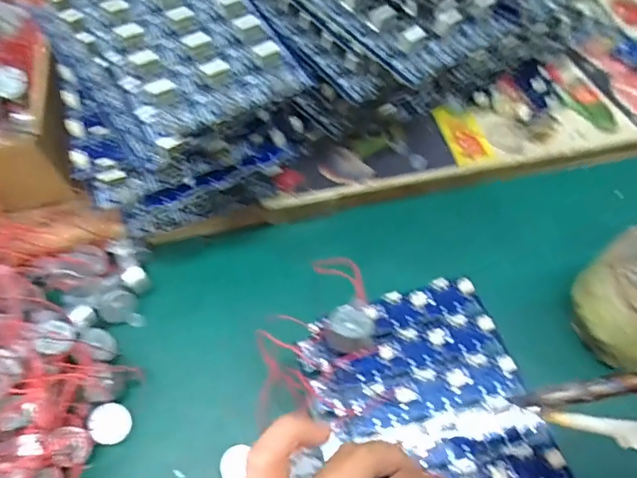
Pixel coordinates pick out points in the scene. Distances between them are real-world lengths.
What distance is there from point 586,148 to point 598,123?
28 mm

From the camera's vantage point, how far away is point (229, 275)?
14.27 inches

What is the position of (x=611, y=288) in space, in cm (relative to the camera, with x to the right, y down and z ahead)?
(17.2, 2.9, 30.4)

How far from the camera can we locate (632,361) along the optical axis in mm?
311

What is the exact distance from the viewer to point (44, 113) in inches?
11.91

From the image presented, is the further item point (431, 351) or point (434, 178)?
point (434, 178)

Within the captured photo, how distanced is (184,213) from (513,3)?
0.266 m

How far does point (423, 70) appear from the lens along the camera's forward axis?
0.929ft

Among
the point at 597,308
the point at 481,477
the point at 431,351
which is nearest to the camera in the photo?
the point at 481,477

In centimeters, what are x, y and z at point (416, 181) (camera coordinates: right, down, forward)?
(7.3, -4.3, 37.3)

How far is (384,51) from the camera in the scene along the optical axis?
11.50 inches

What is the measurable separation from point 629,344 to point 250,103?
0.263m

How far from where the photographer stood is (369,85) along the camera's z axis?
30.6 centimetres

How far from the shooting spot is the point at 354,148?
1.275 ft

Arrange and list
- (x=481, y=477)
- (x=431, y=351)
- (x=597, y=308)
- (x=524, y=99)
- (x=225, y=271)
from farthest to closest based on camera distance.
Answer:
(x=524, y=99) → (x=225, y=271) → (x=597, y=308) → (x=431, y=351) → (x=481, y=477)

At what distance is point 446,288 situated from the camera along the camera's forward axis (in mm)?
299

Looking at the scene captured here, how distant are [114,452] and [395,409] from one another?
0.169 metres

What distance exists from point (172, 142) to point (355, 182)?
15.6 centimetres

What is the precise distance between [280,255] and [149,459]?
0.540 feet

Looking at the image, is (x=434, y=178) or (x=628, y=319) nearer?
(x=628, y=319)

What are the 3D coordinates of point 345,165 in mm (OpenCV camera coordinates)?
(19, -56, 370)

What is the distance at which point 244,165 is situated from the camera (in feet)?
0.958
